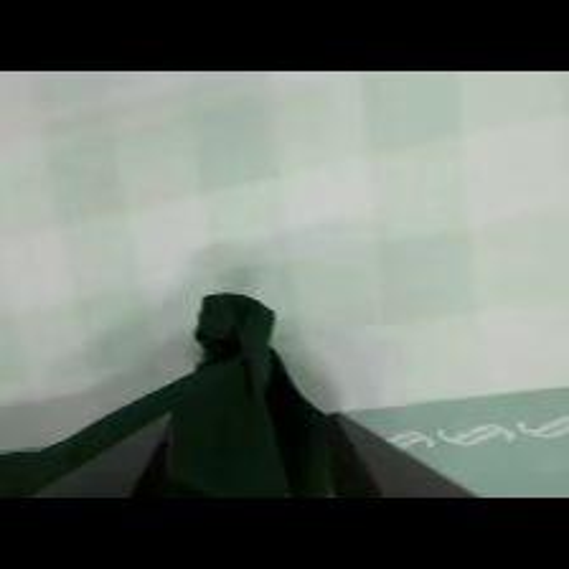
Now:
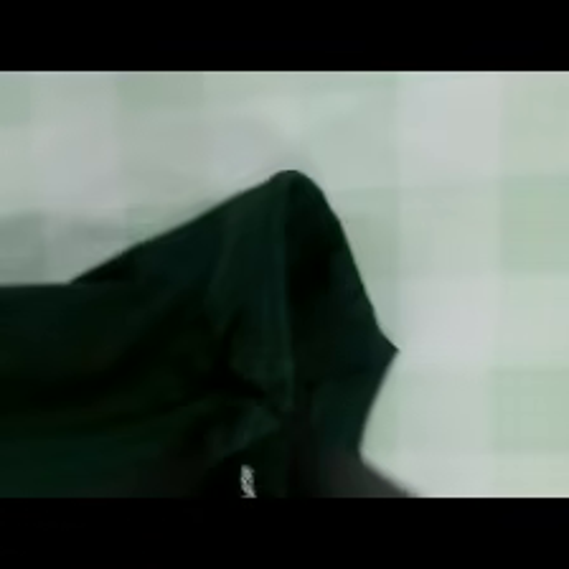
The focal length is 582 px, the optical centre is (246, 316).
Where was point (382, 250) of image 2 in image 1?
out of view
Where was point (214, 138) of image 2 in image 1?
out of view
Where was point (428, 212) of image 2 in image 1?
out of view
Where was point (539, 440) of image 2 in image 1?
out of view
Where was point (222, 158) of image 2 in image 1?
out of view
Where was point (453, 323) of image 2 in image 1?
out of view
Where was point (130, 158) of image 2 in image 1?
out of view
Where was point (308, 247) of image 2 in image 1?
out of view
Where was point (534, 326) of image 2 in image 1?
out of view
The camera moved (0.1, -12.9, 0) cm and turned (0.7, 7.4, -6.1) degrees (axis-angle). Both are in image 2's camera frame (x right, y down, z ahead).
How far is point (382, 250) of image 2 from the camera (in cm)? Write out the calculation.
Match in image 1: out of view, so can't triangulate
Depth by eye ≈ 24.6 cm
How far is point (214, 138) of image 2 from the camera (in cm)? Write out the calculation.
Match in image 1: out of view, so can't triangulate
Depth by eye ≈ 24.9 cm
